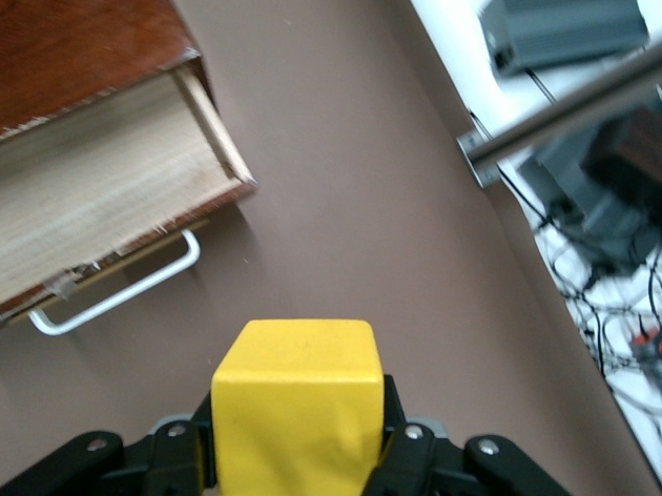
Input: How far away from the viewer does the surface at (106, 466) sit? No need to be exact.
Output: 106mm
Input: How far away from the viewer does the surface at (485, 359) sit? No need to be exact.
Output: 615mm
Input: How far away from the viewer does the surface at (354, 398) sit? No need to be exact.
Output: 123mm
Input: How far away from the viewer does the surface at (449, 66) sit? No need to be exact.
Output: 622mm
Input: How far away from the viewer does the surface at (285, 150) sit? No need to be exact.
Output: 584mm
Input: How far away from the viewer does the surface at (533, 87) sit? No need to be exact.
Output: 642mm
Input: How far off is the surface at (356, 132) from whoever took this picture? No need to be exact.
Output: 603mm
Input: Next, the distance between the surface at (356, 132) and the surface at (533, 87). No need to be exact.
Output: 300mm
